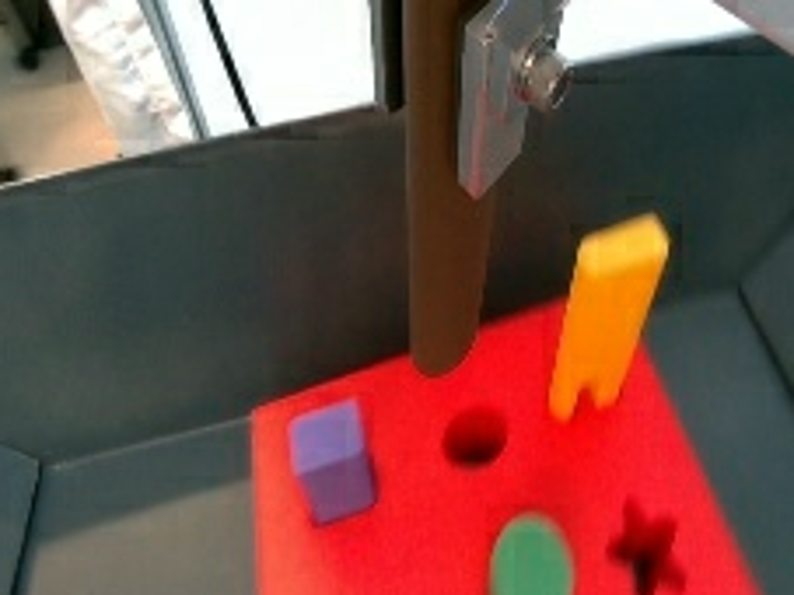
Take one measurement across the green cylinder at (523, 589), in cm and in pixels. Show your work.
Actual size: about 3.2 cm
Edge pixels: (491, 589), (571, 589)
Size in pixels = 571 - 491 = 80 px
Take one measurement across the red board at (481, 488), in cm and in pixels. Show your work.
Actual size: about 23.7 cm
Edge pixels: (257, 488), (708, 488)
Size in pixels = 708 - 257 = 451 px
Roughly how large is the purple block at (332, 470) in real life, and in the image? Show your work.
Actual size: about 5.0 cm
Edge pixels: (319, 410), (342, 516)
Size in pixels = sqrt((342 - 319)^2 + (516 - 410)^2) = 108 px
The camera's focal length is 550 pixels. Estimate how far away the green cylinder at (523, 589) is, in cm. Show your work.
Distance from the camera = focal length * actual size / size in pixels = 550 * 3.2 / 80 = 22.0 cm
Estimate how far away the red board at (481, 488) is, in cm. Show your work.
Distance from the camera = focal length * actual size / size in pixels = 550 * 23.7 / 451 = 28.9 cm
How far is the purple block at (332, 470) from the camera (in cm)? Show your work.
Distance from the camera = focal length * actual size / size in pixels = 550 * 5.0 / 108 = 25.5 cm
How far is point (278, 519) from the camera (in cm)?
28.3
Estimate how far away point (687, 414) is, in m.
0.353
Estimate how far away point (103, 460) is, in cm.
35.5
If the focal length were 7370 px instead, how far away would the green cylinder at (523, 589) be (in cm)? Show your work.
Distance from the camera = focal length * actual size / size in pixels = 7370 * 3.2 / 80 = 294.8 cm
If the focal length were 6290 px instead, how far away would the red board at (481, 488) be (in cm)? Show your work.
Distance from the camera = focal length * actual size / size in pixels = 6290 * 23.7 / 451 = 330.5 cm
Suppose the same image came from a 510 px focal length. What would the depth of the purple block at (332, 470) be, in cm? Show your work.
Distance from the camera = focal length * actual size / size in pixels = 510 * 5.0 / 108 = 23.6 cm
